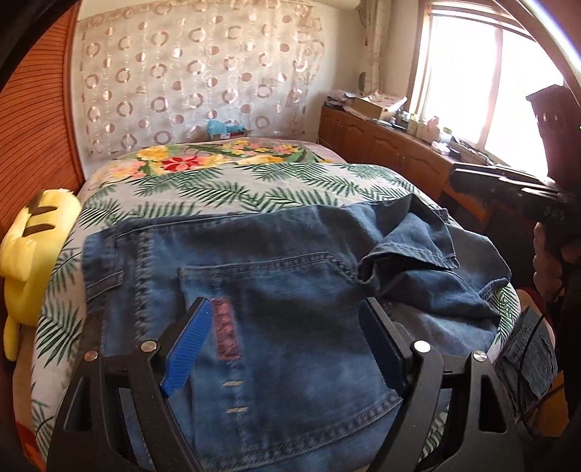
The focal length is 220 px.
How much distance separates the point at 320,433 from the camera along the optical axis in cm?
9.7

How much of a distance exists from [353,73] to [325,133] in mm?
786

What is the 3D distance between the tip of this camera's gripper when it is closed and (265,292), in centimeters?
3.9

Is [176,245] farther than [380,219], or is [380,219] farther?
[380,219]

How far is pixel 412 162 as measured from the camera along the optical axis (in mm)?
1239

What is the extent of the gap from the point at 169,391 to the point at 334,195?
339mm

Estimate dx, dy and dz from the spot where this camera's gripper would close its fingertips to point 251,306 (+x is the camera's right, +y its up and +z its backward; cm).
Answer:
(-2.4, -1.1, -2.7)

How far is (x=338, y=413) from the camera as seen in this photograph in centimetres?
10.8

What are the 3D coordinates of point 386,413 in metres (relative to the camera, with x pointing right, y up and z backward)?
(0.066, -0.110, -0.104)

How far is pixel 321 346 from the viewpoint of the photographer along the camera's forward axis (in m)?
0.143

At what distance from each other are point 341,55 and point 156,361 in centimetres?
253.7

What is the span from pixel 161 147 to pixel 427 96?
211.2 cm

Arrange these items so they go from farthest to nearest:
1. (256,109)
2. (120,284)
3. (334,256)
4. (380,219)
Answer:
(256,109) → (380,219) → (334,256) → (120,284)

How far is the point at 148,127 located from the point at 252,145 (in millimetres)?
1079

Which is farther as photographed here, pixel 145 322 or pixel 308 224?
pixel 308 224

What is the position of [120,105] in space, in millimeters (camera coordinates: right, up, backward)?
(-1365, 1160, -1216)

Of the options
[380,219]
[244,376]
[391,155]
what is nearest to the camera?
[244,376]

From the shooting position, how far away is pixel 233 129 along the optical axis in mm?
1731

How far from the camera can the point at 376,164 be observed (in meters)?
1.530

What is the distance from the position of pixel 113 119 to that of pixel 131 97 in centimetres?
25.2

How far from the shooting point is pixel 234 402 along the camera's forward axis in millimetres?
108

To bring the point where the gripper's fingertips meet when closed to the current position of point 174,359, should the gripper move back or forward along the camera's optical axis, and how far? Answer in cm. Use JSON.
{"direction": "back", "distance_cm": 6.4}

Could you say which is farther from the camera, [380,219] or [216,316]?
[380,219]

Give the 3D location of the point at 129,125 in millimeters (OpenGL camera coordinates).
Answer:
(-1327, 1012, -1374)

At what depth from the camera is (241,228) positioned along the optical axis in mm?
194

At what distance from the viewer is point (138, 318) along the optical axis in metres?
0.130

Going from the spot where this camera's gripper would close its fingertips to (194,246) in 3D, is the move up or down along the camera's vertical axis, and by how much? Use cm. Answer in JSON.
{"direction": "up", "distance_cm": 3.3}
